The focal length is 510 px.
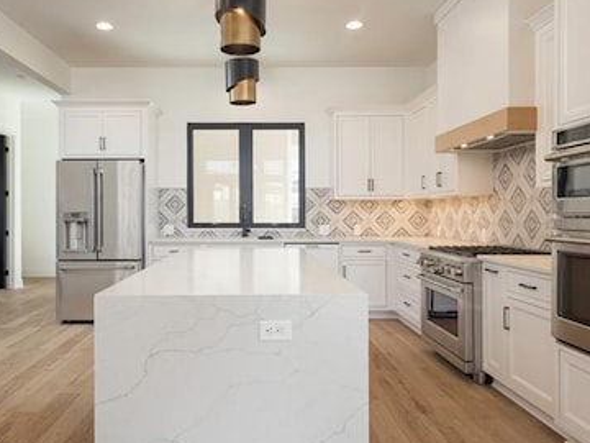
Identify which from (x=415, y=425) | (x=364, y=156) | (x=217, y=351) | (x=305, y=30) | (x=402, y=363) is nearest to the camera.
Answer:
(x=217, y=351)

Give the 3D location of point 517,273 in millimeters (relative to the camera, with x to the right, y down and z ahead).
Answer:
(1315, 306, 3077)

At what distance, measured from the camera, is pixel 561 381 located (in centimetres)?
255

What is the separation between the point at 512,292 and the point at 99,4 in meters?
3.89

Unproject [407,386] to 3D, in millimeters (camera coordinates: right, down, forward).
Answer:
(748, 1102, 3443)

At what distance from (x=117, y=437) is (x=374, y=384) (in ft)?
6.90

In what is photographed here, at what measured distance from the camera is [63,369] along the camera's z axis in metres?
3.75

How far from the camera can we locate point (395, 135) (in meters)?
5.86

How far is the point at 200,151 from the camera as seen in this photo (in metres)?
6.14

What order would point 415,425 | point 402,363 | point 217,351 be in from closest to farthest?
1. point 217,351
2. point 415,425
3. point 402,363

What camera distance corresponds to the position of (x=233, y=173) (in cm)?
617

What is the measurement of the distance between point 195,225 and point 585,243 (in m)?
4.54

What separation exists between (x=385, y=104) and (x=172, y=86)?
2558 mm

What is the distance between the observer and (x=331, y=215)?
243 inches

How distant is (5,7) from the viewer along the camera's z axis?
430cm

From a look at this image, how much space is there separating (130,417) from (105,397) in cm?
11

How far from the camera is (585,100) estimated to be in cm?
237

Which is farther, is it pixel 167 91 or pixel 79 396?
pixel 167 91

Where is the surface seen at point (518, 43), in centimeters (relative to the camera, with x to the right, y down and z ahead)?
(148, -118, 345)

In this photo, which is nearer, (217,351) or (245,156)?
(217,351)

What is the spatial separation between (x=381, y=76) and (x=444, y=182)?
6.45 feet

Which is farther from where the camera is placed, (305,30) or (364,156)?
(364,156)

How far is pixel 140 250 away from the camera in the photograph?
17.6 feet
